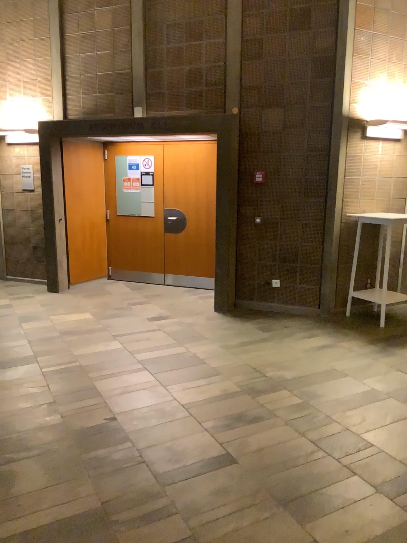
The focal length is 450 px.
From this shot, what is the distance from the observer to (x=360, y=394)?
329 centimetres

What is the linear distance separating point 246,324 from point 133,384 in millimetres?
1799

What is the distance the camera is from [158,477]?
2.32m

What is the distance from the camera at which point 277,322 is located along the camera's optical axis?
16.2 feet

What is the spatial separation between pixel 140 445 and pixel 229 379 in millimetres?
1076

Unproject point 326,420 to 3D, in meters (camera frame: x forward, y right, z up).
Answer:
(2.92, 0.80, -1.00)

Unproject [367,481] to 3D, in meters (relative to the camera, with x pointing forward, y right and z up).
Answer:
(2.32, 0.85, -1.11)

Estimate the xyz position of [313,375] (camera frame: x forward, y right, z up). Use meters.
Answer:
(3.60, 0.89, -0.88)

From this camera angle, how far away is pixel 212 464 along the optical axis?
7.99 feet

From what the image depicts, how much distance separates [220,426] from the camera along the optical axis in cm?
283

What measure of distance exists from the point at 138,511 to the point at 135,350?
80.4 inches

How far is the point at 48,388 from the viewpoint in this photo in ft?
10.9

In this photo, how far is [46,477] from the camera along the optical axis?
232cm

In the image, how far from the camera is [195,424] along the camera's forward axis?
2.84 metres

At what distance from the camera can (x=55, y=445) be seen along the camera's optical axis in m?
2.59

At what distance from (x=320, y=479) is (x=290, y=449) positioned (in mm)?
279
